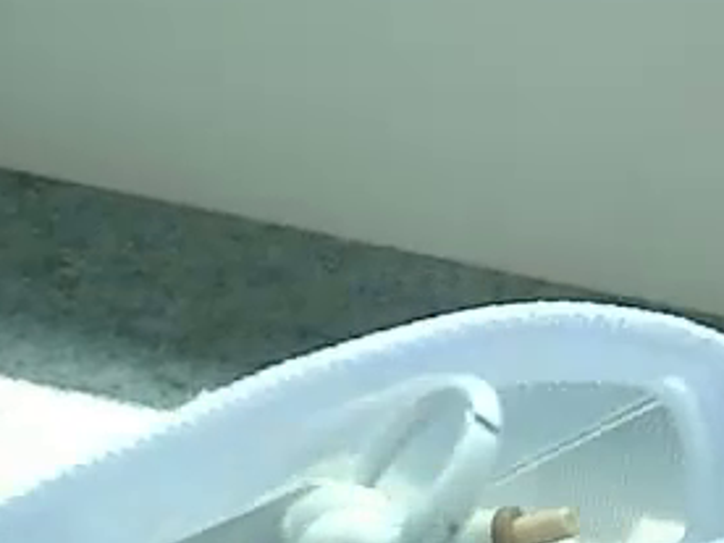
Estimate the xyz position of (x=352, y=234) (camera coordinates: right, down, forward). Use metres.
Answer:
(-0.004, -0.016, 0.513)

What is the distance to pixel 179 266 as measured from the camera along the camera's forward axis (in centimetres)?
48.7

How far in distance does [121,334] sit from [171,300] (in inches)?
1.10

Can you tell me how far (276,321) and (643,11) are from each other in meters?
0.18

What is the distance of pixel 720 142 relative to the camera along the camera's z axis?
449 millimetres

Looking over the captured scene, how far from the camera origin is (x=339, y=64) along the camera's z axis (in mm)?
473

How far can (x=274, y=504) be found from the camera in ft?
0.41

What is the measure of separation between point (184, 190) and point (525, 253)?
14.9 cm

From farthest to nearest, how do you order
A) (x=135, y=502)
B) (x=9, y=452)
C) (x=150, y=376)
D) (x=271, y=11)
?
1. (x=271, y=11)
2. (x=150, y=376)
3. (x=9, y=452)
4. (x=135, y=502)

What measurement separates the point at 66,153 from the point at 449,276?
6.83 inches

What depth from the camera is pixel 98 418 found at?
1.340 feet

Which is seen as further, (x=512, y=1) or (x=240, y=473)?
(x=512, y=1)

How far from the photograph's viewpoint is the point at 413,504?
0.12 metres

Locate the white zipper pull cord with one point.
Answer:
(352, 539)

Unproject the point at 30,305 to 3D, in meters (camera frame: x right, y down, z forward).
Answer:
(-0.124, 0.013, 0.458)

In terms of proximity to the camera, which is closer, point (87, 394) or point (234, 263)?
point (87, 394)

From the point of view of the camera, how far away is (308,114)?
0.49 m

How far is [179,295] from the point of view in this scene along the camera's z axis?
47.0cm
